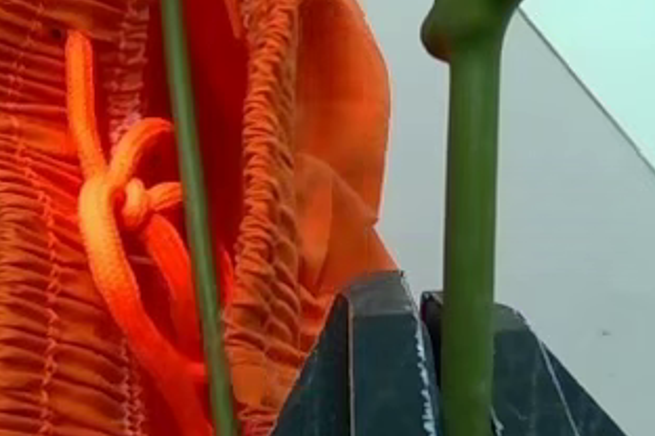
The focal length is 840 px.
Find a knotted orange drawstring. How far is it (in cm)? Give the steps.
Pixel: (118, 208)
Edge pixels: (89, 266), (187, 252)
Size in the image = √((187 - 89)² + (266 - 252)²) = 99 px
Actual size ≈ 1.4 cm
Distance from the camera = focal length · actual size / size in the image = 840 · 1.4 / 99 = 11.9 cm
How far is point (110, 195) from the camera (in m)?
0.122
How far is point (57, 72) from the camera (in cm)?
13.2
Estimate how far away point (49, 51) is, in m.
0.132
